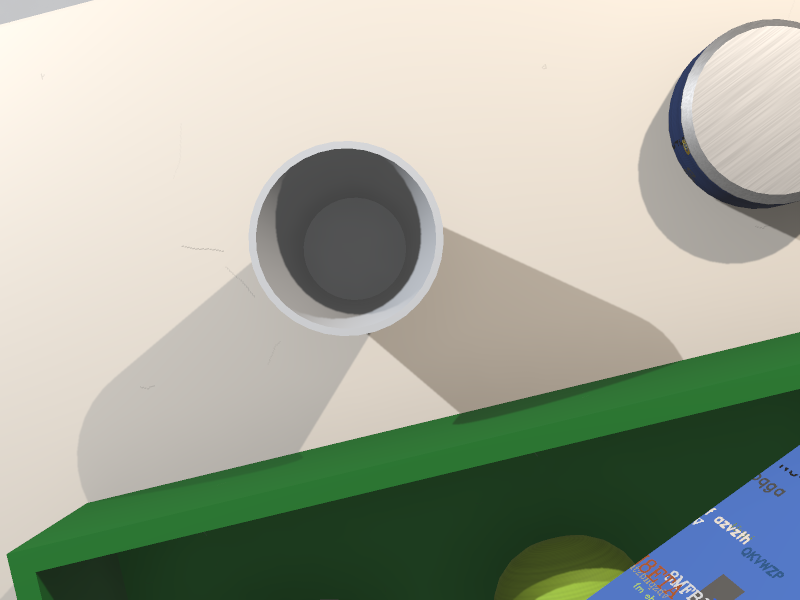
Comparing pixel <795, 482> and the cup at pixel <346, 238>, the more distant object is the cup at pixel <346, 238>.
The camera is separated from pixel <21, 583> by 468 mm.
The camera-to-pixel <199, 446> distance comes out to 588 mm.
